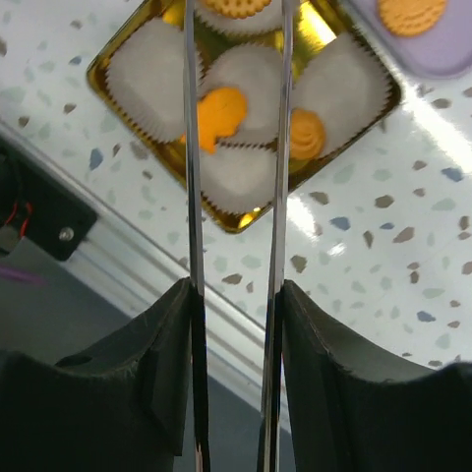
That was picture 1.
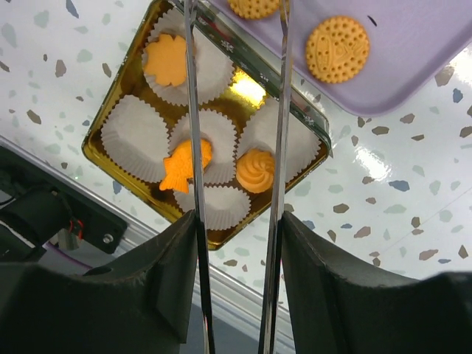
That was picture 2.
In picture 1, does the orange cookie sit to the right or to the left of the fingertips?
right

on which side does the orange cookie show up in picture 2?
right

